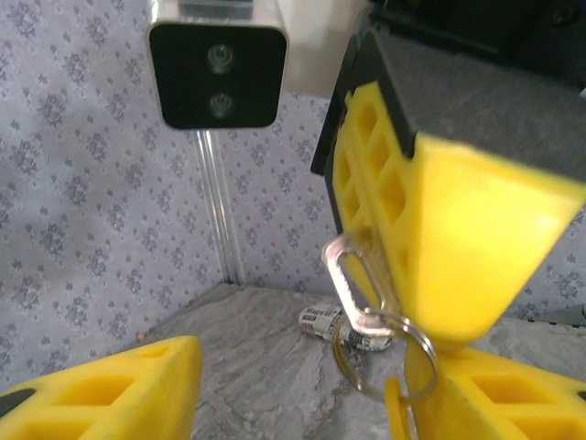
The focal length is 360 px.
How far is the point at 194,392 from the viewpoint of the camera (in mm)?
90

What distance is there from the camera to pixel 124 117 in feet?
2.215

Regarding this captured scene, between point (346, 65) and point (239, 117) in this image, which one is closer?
point (346, 65)

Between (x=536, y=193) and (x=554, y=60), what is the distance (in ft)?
0.180

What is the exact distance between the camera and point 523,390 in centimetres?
6.8

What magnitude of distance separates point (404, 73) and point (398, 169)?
21mm

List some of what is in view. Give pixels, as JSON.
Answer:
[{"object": "keyring", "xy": [385, 356]}]

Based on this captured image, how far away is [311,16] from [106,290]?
66.2 cm

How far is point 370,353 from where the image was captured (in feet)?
1.788

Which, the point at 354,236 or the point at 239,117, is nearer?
the point at 354,236

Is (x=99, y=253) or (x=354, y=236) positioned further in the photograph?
(x=99, y=253)

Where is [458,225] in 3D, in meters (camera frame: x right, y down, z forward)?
(0.030, 0.001, 0.066)

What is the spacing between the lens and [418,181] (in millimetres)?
66

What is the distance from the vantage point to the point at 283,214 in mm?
823

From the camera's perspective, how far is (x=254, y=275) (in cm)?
92.1

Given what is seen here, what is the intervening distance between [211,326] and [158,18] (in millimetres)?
655

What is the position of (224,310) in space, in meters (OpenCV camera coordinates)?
(-0.150, 0.185, 0.740)

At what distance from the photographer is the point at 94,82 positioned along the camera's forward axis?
622mm
